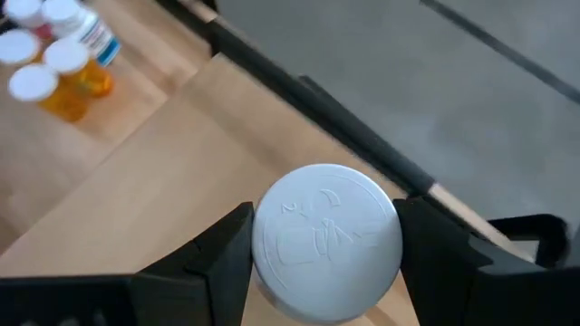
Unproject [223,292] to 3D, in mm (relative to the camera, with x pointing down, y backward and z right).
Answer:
(31, -70, -17)

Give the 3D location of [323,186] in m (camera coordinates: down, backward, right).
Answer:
(0.007, -0.093, 0.008)

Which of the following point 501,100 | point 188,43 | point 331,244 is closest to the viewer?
point 331,244

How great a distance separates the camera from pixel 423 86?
4.358ft

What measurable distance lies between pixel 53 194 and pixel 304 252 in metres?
0.385

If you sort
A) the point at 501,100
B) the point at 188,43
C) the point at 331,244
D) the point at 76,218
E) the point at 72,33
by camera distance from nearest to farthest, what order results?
the point at 331,244
the point at 76,218
the point at 72,33
the point at 188,43
the point at 501,100

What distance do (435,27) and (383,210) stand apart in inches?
64.21

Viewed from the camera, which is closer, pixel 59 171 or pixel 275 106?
pixel 275 106

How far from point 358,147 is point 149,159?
160 mm

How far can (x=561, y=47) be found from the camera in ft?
4.588

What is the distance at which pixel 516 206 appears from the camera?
1.184m

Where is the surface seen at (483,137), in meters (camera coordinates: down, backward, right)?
(-0.112, -1.264, 0.806)

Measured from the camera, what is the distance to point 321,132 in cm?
23.0

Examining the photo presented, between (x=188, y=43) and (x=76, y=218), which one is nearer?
(x=76, y=218)

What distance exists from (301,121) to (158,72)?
10.45 inches

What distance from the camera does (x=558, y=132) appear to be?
4.196ft

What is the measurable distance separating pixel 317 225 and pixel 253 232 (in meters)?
0.020

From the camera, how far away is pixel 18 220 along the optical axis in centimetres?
33.2

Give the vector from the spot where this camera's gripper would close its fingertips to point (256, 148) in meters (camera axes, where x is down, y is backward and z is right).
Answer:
(-0.030, -0.118, -0.041)

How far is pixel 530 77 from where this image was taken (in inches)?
53.40

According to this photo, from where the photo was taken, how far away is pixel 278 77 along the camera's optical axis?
24.1 centimetres

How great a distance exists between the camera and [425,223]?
3.30 inches

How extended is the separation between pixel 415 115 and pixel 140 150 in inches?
49.83

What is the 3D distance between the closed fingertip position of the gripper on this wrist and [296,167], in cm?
11.7

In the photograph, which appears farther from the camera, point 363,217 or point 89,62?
point 89,62

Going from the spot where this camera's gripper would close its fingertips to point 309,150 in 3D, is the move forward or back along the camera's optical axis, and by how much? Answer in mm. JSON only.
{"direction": "forward", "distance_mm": 118}

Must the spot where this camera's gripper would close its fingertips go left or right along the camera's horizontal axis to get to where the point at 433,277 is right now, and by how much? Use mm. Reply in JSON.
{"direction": "right", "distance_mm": 24}
